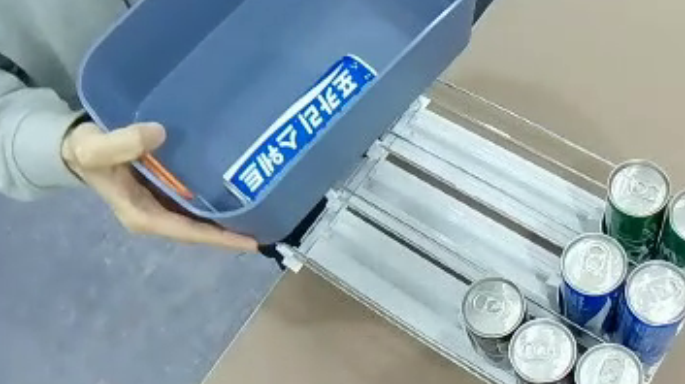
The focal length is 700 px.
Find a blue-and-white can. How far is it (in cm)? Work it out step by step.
Location: (592, 260)
Edge pixels: (561, 273), (620, 290)
Apparent size = sqrt((620 - 561)^2 + (290 - 273)^2) = 61 px
Physical size ≈ 4.8 cm
Distance from the camera = focal length * physical size / apparent size = 700 * 4.8 / 61 = 55.1 cm
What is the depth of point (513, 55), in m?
0.794
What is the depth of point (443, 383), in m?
0.650
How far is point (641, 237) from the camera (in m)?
0.573
